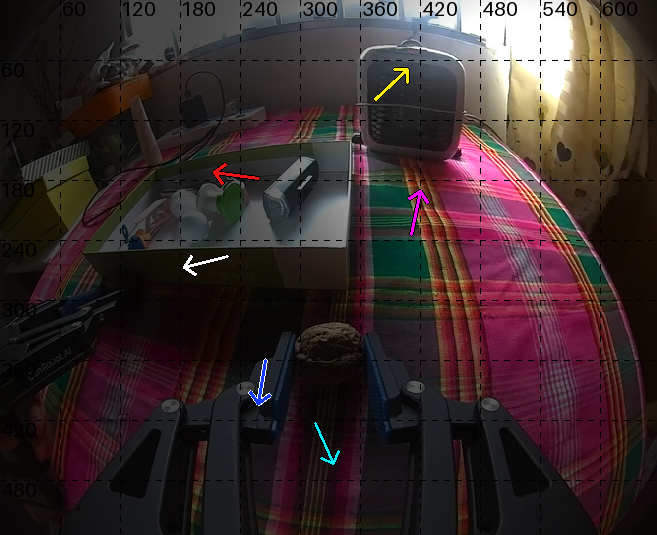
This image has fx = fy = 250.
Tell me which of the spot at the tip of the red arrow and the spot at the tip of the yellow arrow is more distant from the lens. The spot at the tip of the red arrow
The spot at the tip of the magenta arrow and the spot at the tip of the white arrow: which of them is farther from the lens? The spot at the tip of the magenta arrow
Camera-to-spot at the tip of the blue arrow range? 0.075 m
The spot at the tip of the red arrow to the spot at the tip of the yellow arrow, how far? 0.234 m
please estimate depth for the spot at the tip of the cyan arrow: 0.091 m
